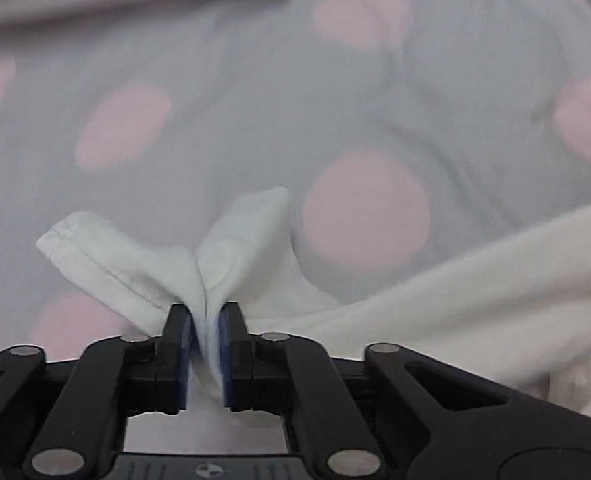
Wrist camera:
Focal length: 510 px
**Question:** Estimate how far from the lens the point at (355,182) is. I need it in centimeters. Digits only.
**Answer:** 29.1

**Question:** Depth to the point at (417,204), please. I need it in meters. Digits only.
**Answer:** 0.283

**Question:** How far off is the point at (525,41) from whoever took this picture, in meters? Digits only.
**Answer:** 0.312

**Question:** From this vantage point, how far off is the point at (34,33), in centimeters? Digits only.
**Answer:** 37.3

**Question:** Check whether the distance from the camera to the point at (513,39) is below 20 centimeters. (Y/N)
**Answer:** N

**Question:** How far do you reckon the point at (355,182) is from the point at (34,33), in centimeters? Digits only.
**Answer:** 30.9

